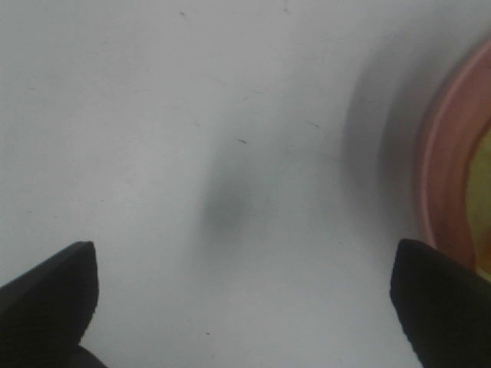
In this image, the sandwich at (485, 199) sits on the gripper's right.
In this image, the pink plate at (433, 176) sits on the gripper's right.
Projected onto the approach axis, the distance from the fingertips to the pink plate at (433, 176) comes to 4 inches.
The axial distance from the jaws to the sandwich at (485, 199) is 3 inches.
